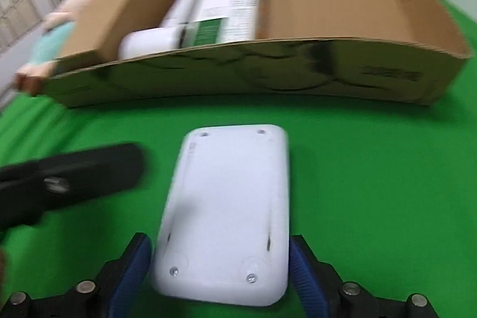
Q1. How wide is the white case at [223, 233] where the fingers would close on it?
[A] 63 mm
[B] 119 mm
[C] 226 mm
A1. [A] 63 mm

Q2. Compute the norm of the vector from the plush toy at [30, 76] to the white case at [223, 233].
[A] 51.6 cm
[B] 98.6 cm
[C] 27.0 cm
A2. [C] 27.0 cm

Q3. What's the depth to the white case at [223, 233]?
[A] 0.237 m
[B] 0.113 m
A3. [B] 0.113 m

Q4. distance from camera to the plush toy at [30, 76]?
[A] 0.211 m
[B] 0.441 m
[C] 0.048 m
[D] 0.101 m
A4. [A] 0.211 m

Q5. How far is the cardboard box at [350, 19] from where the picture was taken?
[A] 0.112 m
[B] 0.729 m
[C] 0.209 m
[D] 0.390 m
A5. [C] 0.209 m

